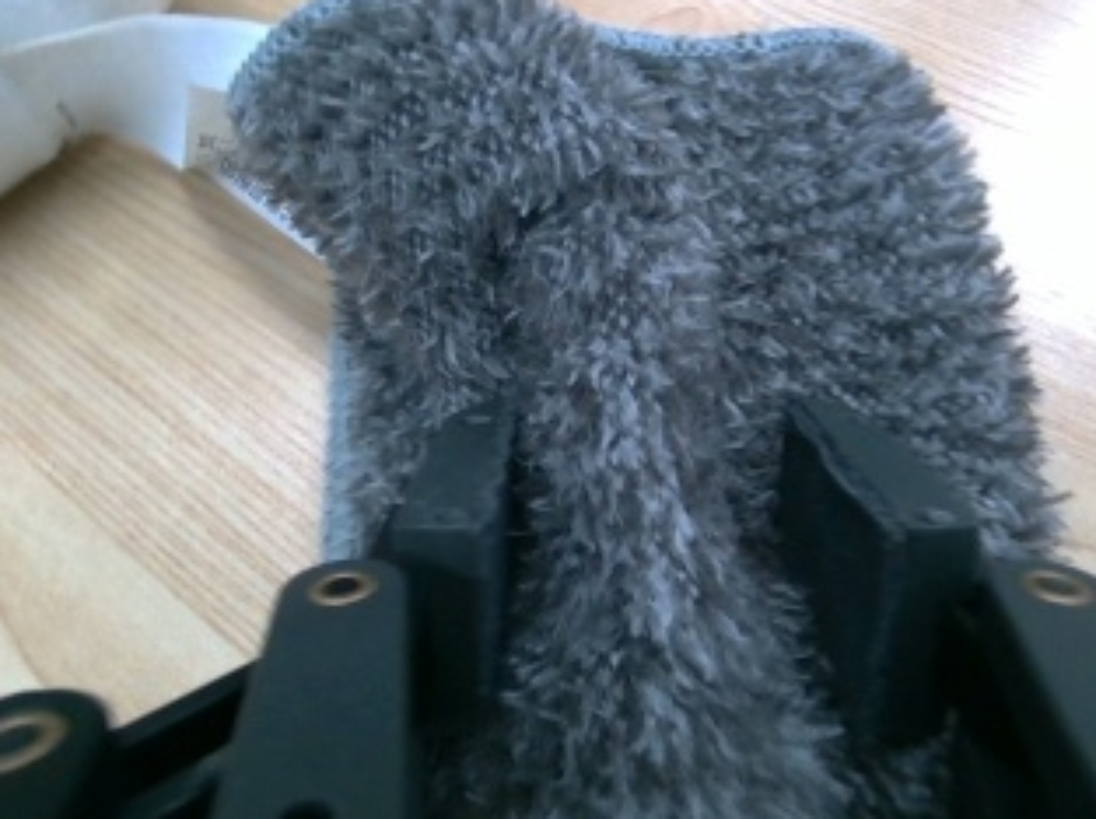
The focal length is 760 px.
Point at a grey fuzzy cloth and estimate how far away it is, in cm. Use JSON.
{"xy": [646, 229], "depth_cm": 9.2}
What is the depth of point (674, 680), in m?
0.07
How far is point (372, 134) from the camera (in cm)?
9.2
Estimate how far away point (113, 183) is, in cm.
15.4
